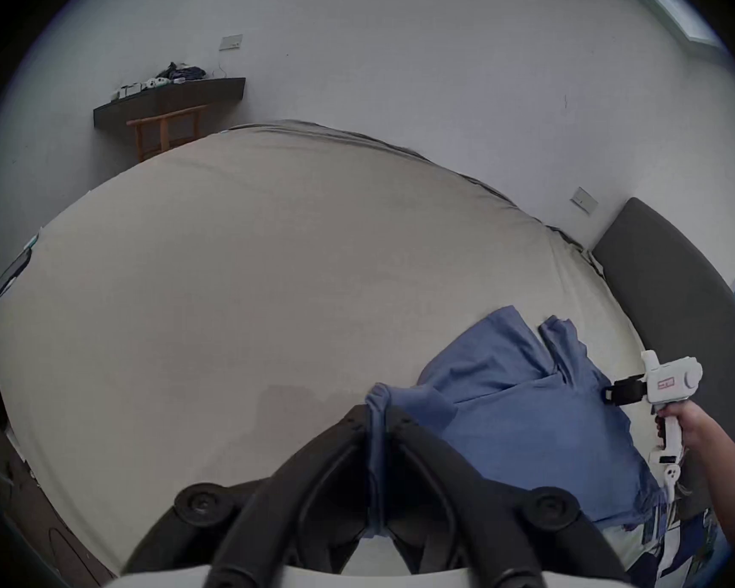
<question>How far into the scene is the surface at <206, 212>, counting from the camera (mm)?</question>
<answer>Somewhere near 372 millimetres.</answer>
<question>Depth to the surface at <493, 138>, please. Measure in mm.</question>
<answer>I'd estimate 904 millimetres.</answer>
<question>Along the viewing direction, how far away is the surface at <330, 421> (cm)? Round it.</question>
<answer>It's roughly 21 centimetres from the lens.</answer>
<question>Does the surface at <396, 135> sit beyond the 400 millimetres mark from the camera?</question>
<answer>yes</answer>
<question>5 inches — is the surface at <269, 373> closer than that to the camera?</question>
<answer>no</answer>
